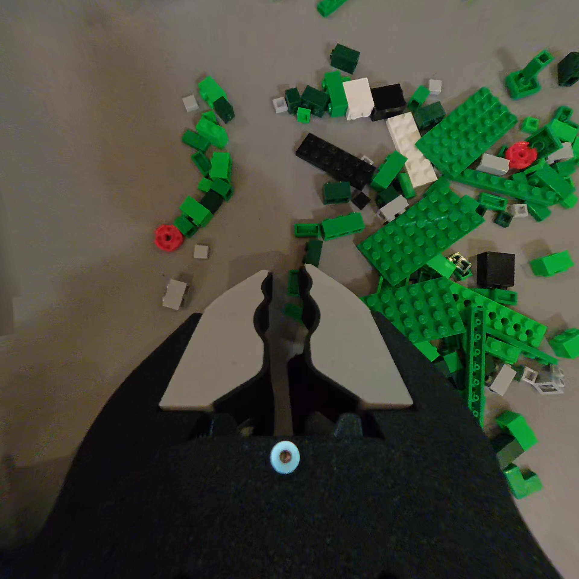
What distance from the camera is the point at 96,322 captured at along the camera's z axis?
145mm

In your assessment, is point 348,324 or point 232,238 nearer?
point 348,324

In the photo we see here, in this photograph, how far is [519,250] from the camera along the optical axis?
0.494 feet

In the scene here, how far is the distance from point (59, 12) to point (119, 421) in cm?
26.7

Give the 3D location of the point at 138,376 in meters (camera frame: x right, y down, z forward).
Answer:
(-0.044, 0.025, 0.070)

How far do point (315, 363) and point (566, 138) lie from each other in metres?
0.212

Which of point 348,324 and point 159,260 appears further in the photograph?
point 159,260

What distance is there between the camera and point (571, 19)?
0.544 feet

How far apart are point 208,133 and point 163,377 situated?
14.2 centimetres

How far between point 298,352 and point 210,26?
0.732ft

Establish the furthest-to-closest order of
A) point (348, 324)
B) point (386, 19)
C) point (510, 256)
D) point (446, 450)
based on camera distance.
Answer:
point (386, 19) → point (510, 256) → point (348, 324) → point (446, 450)

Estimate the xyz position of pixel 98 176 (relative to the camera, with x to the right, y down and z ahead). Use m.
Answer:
(-0.121, -0.071, 0.154)

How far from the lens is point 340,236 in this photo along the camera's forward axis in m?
0.149

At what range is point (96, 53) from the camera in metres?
0.161

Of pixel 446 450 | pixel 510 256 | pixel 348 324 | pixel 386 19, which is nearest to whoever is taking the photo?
pixel 446 450

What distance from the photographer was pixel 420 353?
0.077m

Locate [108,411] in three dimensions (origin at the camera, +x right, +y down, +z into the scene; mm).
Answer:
(-46, 31, 62)

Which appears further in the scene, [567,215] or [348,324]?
[567,215]

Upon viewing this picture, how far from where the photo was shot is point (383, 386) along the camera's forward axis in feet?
0.223

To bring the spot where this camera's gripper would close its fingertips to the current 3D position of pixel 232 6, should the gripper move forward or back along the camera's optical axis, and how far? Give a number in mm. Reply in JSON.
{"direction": "forward", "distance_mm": 21}

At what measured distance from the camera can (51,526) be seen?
0.044 m

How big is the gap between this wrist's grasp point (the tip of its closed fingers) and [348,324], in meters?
0.064

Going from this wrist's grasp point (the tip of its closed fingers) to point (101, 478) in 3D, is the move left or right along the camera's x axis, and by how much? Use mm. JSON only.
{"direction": "left", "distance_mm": 37}

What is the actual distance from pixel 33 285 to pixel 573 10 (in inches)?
15.62

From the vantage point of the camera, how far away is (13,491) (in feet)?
0.443

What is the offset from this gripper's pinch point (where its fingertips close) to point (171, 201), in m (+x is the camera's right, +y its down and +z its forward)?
(-0.073, -0.046, 0.009)

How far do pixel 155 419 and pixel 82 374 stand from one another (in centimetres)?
12.1
